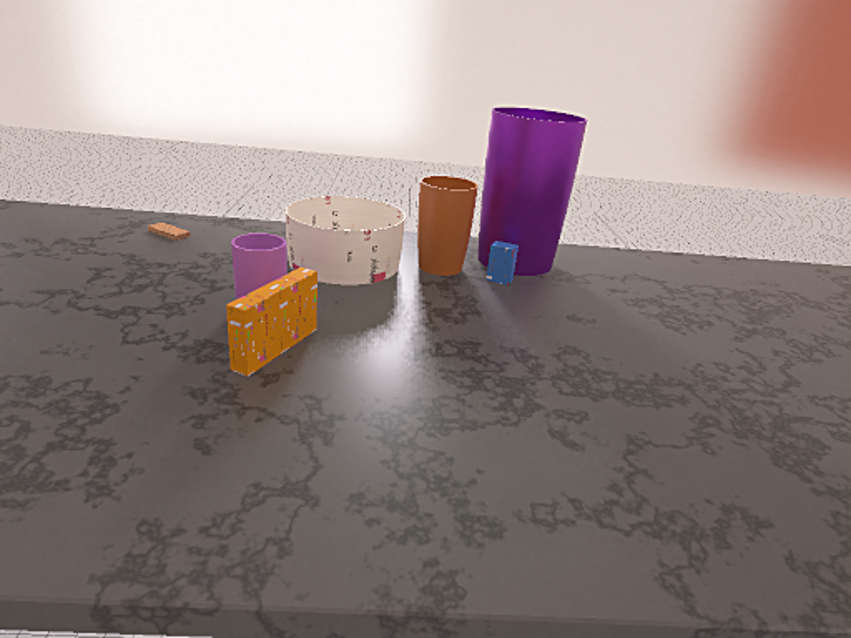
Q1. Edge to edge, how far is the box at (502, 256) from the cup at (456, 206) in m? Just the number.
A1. 0.036

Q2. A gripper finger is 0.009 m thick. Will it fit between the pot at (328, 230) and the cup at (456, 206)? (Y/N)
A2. Y.

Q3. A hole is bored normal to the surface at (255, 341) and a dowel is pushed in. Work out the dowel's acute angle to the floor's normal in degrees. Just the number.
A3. 90

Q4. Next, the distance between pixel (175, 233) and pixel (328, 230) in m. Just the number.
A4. 0.280

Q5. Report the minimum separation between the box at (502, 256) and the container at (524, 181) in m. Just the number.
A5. 0.018

